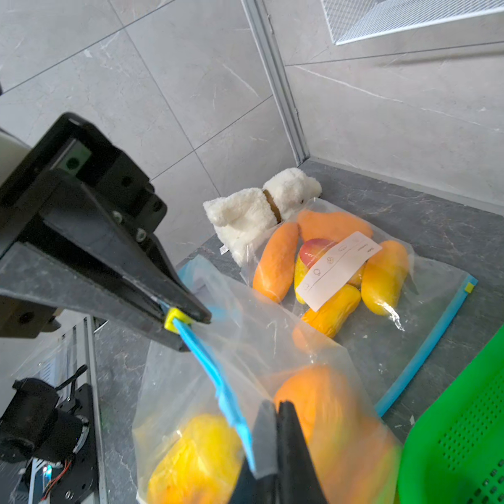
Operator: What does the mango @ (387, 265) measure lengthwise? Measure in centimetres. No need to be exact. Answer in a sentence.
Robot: Along its longest axis, the mango @ (387, 265) measures 10 centimetres.
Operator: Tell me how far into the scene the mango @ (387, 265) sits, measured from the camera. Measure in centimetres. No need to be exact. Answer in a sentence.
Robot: The camera sees the mango @ (387, 265) at a depth of 41 centimetres.
